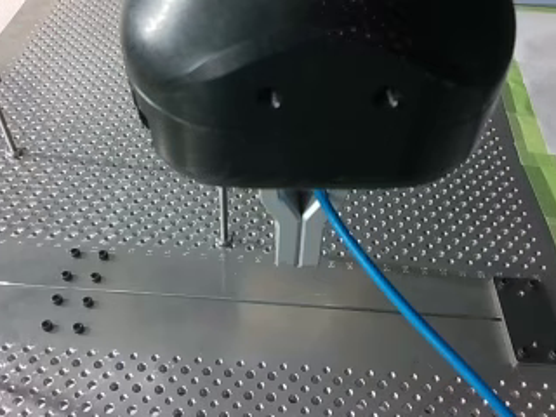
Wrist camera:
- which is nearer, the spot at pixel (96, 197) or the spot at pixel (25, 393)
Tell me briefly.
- The spot at pixel (25, 393) is closer to the camera.
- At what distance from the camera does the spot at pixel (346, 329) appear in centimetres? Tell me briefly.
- Estimated at 52.1 cm.
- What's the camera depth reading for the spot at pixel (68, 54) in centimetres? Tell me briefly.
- It's roughly 83.2 cm from the lens.
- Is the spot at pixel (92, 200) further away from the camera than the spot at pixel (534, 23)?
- no
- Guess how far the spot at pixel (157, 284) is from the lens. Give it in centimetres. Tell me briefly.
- Its depth is about 54.3 cm.
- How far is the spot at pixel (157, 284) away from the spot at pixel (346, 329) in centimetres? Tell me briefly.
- About 19.8 cm apart.
